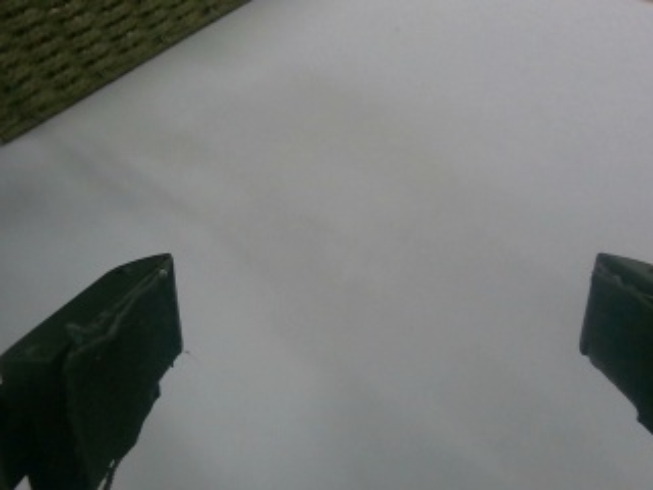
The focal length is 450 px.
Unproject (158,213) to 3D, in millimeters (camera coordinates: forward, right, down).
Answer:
(256, -96, -18)

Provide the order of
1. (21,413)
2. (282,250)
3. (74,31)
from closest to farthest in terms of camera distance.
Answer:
1. (21,413)
2. (282,250)
3. (74,31)

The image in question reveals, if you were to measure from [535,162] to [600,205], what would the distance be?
0.041 metres

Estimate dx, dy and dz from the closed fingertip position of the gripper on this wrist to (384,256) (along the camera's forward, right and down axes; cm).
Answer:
(10.8, 1.6, -0.1)

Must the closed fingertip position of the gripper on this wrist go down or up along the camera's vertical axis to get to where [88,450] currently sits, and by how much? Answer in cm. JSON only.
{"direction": "down", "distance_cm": 2.3}

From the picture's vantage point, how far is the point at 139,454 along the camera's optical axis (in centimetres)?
18.1

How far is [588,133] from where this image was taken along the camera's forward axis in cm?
24.9

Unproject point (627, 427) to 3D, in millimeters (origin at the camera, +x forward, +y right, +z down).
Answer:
(162, 114, 69)

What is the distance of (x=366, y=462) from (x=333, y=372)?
3.8 cm

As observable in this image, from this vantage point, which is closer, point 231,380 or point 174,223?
point 231,380

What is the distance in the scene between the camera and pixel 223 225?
24.5 centimetres

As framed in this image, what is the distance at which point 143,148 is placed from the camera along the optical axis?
0.290m

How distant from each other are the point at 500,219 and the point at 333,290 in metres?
0.093

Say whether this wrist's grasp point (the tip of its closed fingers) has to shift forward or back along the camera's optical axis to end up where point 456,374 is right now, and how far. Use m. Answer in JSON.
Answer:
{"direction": "forward", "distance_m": 0.070}

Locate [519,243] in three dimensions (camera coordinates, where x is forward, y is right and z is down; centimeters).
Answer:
(21.4, 9.5, 0.0)

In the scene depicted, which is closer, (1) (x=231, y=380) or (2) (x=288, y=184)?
(1) (x=231, y=380)

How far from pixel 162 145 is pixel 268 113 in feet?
0.235

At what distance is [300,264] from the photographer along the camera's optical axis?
224 millimetres

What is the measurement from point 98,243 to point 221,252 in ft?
0.235

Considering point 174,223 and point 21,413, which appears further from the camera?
point 174,223

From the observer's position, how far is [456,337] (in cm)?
19.2

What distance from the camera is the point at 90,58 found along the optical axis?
12.46 inches

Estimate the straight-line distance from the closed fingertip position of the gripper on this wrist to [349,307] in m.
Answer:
0.097

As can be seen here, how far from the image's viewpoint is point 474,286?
0.670 feet

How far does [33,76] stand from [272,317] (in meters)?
0.240

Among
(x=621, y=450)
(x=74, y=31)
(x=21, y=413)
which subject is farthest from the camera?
(x=74, y=31)

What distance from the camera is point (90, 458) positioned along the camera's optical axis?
64 mm
